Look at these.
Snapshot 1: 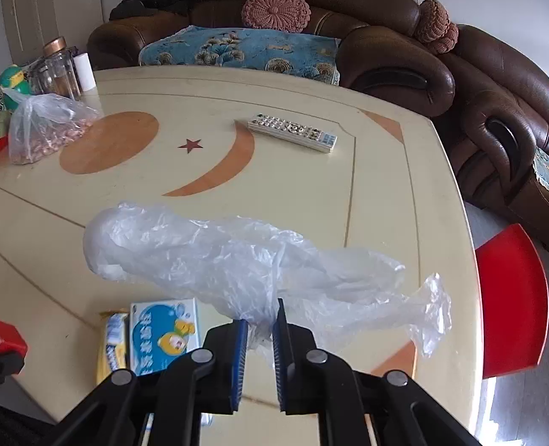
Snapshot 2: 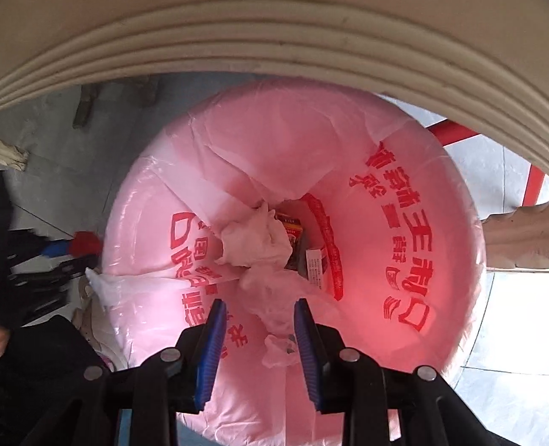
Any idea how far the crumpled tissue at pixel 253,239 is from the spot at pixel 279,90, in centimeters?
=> ~18.9 centimeters
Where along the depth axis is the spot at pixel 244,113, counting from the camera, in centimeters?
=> ~17.4 centimeters
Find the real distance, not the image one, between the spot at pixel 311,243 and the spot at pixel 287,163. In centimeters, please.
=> ~16.9 centimeters
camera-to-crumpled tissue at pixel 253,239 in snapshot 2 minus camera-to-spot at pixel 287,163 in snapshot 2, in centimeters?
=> ~6.2 centimeters
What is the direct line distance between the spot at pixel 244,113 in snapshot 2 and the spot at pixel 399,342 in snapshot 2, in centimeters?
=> ~21.2 centimeters
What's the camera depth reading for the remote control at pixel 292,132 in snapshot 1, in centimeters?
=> ~38.7 centimeters
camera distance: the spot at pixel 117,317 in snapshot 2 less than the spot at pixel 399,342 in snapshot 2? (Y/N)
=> Y
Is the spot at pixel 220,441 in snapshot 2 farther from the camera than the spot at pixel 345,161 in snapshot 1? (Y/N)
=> N
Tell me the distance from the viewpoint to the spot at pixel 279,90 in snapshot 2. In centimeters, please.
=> ~15.9 centimeters
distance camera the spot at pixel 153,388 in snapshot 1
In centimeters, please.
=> ~6.1 centimeters
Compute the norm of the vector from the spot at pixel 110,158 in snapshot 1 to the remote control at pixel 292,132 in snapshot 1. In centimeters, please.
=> ~29.6 centimeters
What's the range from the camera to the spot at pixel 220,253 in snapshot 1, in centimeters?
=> ~11.3 centimeters
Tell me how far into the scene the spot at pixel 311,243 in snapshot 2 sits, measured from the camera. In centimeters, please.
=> ~38.6 centimeters
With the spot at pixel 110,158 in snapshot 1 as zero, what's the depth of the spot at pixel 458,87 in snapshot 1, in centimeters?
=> ~49.3 centimeters
